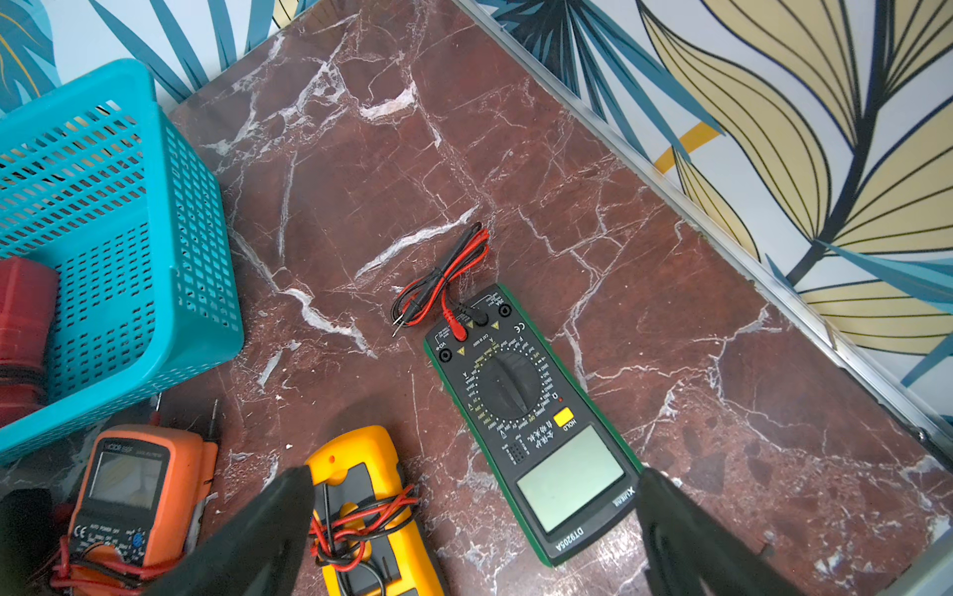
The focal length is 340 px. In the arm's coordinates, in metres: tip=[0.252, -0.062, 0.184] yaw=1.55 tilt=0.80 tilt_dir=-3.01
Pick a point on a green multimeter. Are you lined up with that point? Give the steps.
Green multimeter: at (567, 468)
Spot straight below the gripper: (503, 442)
Gap right in the image ≈ 0.042 m
Gap up in the image ≈ -0.014 m
Image right, in the arm's axes = (cos(yaw), sin(yaw)) = (cos(1.55), sin(1.55)) = (0.021, 1.000)
Image up, in the arm's axes = (-sin(yaw), cos(yaw)) = (-1.000, 0.021)
Move = gap right × image right + gap up × image up = 0.042 × (0.021, 1.000) + (-0.014) × (-1.000, 0.021) = (0.015, 0.042) m
Goal = tip + move = (0.252, -0.062) + (0.015, 0.042) = (0.267, -0.020) m
Length of the move = √(0.015² + 0.042²) = 0.045 m
Lined up (within 0.02 m)? 0.045 ≥ 0.02, so no
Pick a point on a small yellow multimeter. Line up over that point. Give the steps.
Small yellow multimeter: at (372, 555)
Spot straight below the gripper: (503, 442)
Gap right in the image ≈ -0.087 m
Gap up in the image ≈ -0.065 m
Image right, in the arm's axes = (cos(yaw), sin(yaw)) = (cos(1.55), sin(1.55)) = (0.021, 1.000)
Image up, in the arm's axes = (-sin(yaw), cos(yaw)) = (-1.000, 0.021)
Move = gap right × image right + gap up × image up = -0.087 × (0.021, 1.000) + (-0.065) × (-1.000, 0.021) = (0.063, -0.088) m
Goal = tip + move = (0.252, -0.062) + (0.063, -0.088) = (0.315, -0.150) m
Length of the move = √(0.063² + (-0.088)²) = 0.108 m
Lined up before the move (within 0.02 m)? 0.108 ≥ 0.02, so no
